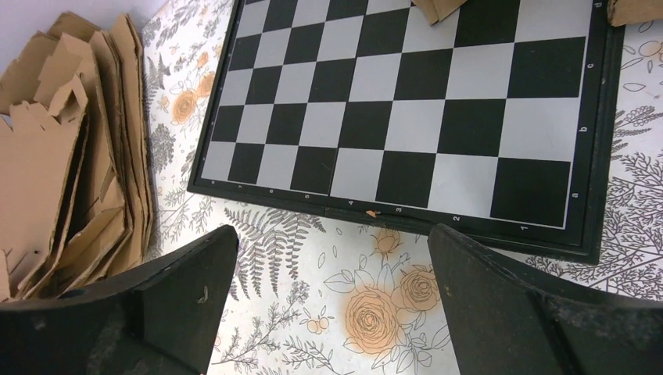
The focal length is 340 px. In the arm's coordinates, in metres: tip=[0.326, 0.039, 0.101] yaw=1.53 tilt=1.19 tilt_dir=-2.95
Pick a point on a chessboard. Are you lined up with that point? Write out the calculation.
Chessboard: at (399, 119)
Going straight down, the gripper lands at: (405, 248)
Gap right in the picture ≈ 0.009 m
Gap up in the picture ≈ 0.084 m
Picture right, in the arm's axes = (cos(yaw), sin(yaw)) = (cos(1.53), sin(1.53)) = (0.041, 0.999)
Picture up, in the arm's axes = (-sin(yaw), cos(yaw)) = (-0.999, 0.041)
Move = gap right × picture right + gap up × picture up = 0.009 × (0.041, 0.999) + 0.084 × (-0.999, 0.041) = (-0.084, 0.012) m
Goal = tip + move = (0.326, 0.039) + (-0.084, 0.012) = (0.242, 0.051) m
Distance to move = √((-0.084)² + 0.012²) = 0.085 m
Lined up (within 0.02 m)? 0.085 ≥ 0.02, so no
